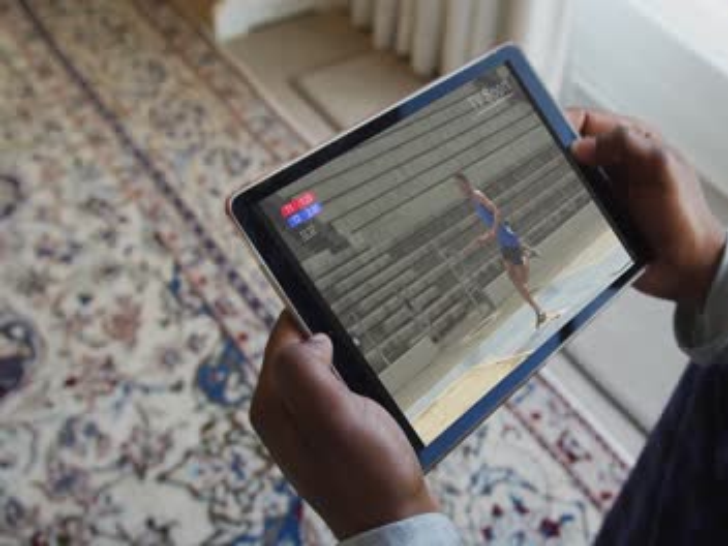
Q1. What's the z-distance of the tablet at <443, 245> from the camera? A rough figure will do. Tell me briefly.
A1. 26 inches.

